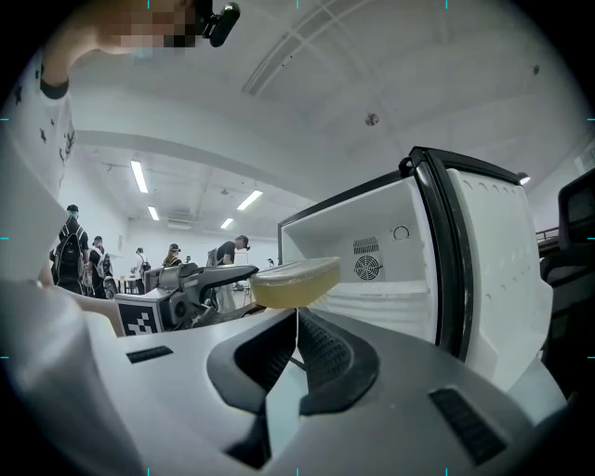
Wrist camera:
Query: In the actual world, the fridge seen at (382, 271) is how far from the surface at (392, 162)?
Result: 325 cm.
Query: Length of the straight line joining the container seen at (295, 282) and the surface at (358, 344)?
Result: 12 cm.
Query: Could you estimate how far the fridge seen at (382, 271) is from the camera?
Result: 38 cm.
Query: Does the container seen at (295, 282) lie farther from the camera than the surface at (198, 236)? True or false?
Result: False.
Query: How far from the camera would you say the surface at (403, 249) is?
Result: 35 cm.
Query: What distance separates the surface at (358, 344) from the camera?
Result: 5 cm.
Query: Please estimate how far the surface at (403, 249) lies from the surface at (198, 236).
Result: 560 cm.
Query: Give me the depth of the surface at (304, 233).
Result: 45 cm.
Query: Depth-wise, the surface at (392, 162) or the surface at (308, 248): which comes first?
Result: The surface at (308, 248).
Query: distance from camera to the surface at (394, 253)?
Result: 37 cm.
